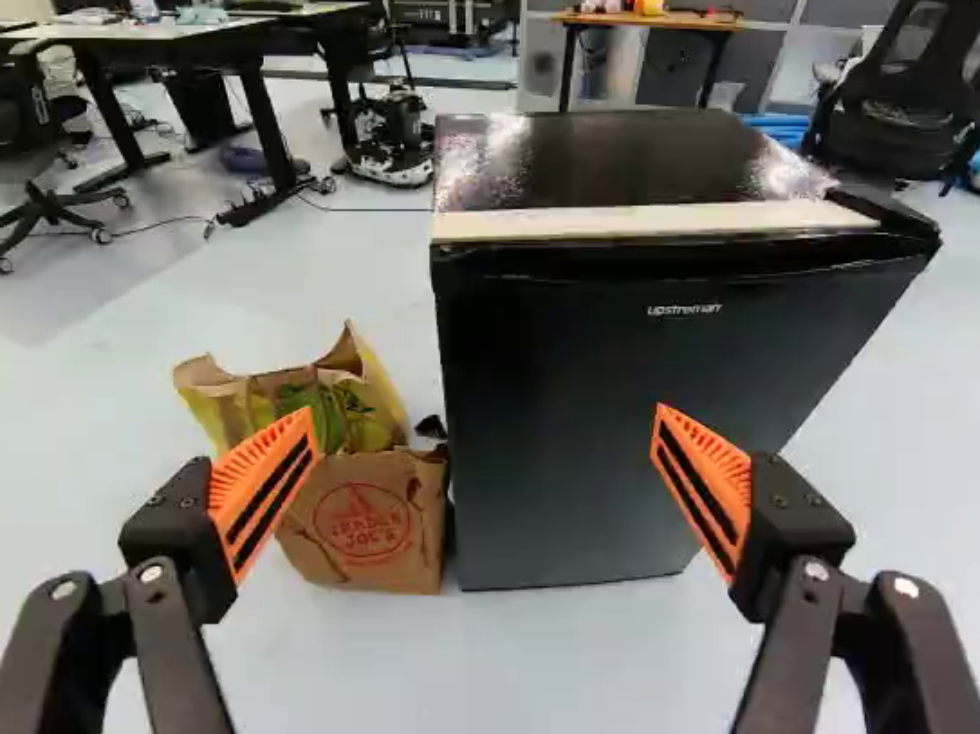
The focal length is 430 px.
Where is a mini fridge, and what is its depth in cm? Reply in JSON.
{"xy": [605, 397], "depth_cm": 46.9}
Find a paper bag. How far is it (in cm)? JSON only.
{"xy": [367, 532], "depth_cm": 79.6}
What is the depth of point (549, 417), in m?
0.487
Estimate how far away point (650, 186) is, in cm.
44.7
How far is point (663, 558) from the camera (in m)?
0.797
